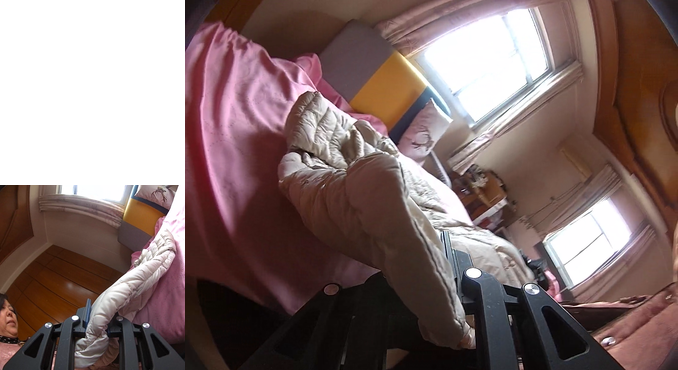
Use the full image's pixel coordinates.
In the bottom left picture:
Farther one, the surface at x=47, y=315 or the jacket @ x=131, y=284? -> The surface at x=47, y=315
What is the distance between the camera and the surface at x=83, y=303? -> 1.51 m
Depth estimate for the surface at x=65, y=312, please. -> 1.37 m
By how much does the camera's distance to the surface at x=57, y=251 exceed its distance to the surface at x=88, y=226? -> 0.68 m
